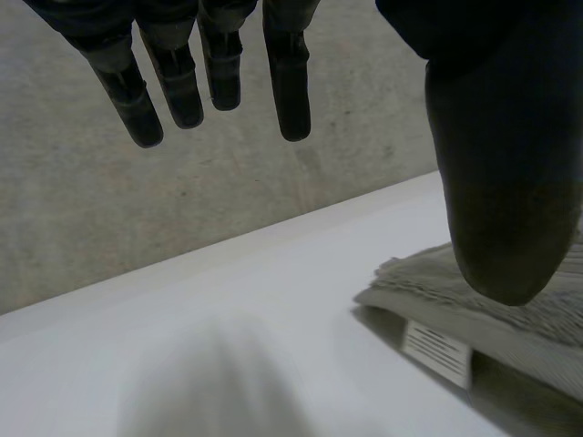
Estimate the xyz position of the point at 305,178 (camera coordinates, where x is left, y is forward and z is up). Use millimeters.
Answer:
(-25, 690, 82)

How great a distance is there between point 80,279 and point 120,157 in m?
0.207

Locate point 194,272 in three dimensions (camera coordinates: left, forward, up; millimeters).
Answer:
(138, 503, -72)

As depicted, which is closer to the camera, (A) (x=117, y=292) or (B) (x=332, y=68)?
(A) (x=117, y=292)

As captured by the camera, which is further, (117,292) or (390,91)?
(390,91)

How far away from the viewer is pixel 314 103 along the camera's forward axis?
2.223 feet

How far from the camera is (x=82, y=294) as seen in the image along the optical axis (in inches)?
20.93

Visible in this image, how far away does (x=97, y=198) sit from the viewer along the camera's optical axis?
22.29 inches

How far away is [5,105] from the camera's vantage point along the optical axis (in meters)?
0.508

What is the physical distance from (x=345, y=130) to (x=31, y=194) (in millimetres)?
546

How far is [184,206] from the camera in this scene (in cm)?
61.5

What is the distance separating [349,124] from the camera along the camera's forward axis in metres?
0.709

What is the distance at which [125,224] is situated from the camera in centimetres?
58.5

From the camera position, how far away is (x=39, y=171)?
1.749 feet

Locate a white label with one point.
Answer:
[437, 350]

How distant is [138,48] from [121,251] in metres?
0.326

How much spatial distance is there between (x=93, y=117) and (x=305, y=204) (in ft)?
1.267
